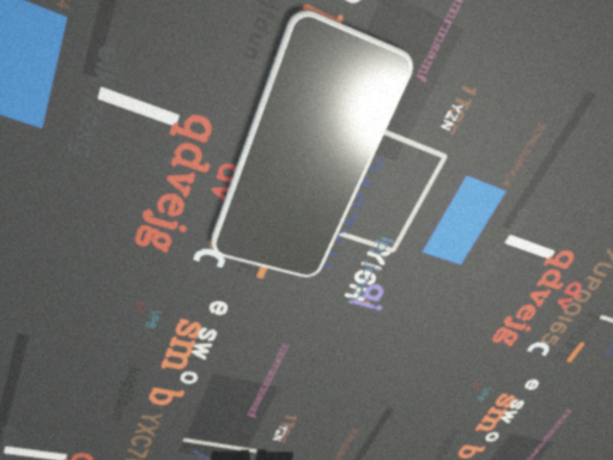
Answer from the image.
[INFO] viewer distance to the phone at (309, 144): 12 inches
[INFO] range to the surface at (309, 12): 10 inches
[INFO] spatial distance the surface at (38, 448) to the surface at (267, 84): 12 inches
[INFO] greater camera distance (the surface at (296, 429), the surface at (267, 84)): the surface at (296, 429)
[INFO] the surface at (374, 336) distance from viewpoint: 15 inches
